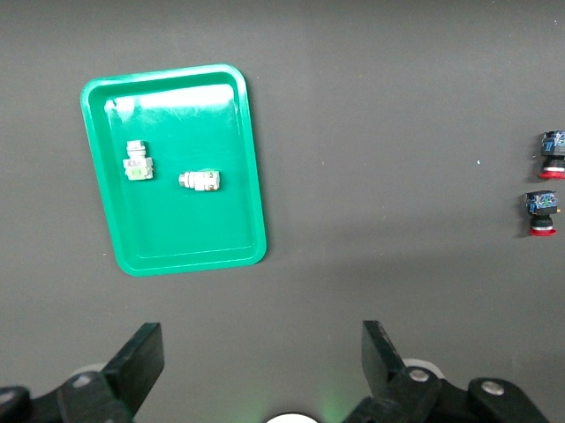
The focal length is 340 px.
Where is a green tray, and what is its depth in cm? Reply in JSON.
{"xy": [189, 114], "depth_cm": 56.8}
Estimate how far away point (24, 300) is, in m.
0.64
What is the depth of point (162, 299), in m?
0.64
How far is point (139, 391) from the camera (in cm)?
12.8
